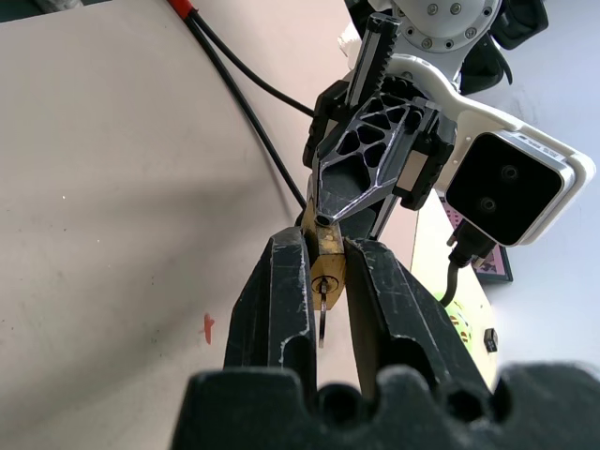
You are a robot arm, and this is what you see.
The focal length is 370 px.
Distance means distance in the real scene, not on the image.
Point (141, 355) from point (54, 190), distance? Tell me briefly.
Approximately 0.083 metres.
Which one is farther, camera-wise: point (502, 337) or point (54, 190)? Tell me briefly.
I'd go with point (502, 337).
How much distance separates the camera from point (481, 269)? Tell me briefly.
I'd say 0.853 metres.
distance from camera to point (127, 404)? Tell me briefly.
It's about 0.160 metres away.
the depth at point (127, 221)? Tell me briefly.
Roughly 0.184 metres.
